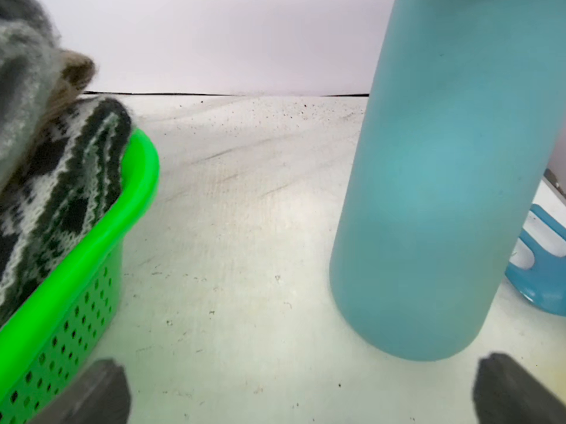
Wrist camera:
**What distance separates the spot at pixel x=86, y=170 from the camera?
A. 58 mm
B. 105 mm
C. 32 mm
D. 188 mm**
D.

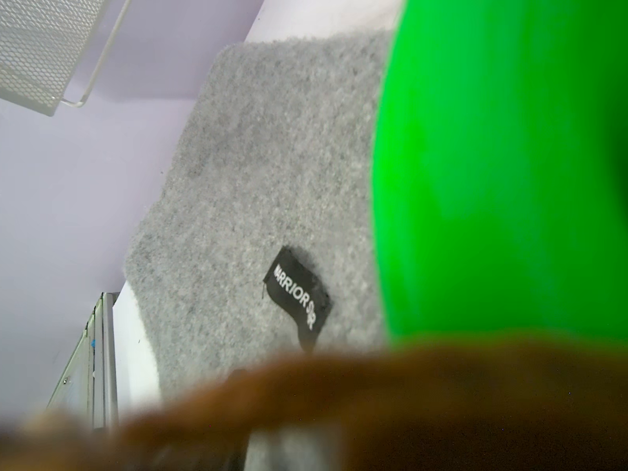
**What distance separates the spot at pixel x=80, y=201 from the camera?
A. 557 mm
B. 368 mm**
B.

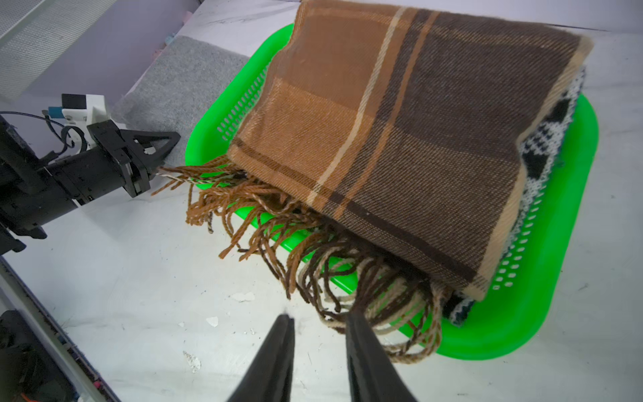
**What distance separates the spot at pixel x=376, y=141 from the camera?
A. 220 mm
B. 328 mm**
A.

